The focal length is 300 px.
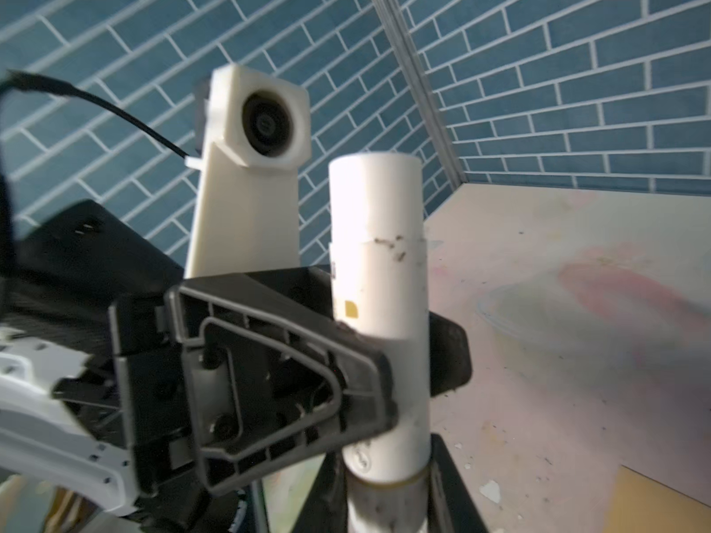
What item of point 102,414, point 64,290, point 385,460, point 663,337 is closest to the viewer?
point 385,460

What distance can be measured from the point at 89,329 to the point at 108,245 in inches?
1.59

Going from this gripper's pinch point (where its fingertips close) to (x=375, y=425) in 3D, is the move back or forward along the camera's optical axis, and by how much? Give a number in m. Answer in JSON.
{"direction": "back", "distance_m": 0.030}

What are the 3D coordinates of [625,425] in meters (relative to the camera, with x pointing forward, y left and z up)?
(0.257, -0.257, -0.142)

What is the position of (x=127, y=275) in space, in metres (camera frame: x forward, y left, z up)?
(0.168, 0.117, -0.005)

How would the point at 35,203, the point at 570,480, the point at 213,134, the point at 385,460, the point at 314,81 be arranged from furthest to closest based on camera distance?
the point at 314,81, the point at 35,203, the point at 570,480, the point at 213,134, the point at 385,460

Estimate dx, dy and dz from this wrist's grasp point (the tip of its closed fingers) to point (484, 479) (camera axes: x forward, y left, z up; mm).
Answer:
(203, -127, -155)

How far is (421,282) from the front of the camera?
0.234 feet

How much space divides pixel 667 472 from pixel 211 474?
0.344m

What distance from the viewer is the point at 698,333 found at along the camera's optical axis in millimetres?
271

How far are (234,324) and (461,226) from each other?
2.044ft

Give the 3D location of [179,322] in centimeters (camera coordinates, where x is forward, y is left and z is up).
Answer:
(10.3, 5.7, -1.7)

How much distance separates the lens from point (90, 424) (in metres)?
0.206

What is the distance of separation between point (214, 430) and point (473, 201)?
69.7cm

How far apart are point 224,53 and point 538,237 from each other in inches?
24.91

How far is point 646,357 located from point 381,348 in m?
0.375

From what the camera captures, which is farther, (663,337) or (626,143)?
(626,143)

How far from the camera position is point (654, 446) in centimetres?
23.5

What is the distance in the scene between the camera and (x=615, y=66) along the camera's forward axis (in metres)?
0.392

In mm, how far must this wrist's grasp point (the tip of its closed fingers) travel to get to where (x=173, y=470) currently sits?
76

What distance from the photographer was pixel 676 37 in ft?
1.079

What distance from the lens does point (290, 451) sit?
8.2 centimetres

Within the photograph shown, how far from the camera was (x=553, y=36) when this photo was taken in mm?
435

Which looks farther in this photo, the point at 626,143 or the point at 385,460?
the point at 626,143

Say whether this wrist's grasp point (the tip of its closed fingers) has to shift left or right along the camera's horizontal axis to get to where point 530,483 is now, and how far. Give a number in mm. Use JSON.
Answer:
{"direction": "right", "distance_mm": 163}

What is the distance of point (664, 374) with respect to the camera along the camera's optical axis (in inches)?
10.44

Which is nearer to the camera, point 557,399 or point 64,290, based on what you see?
point 64,290
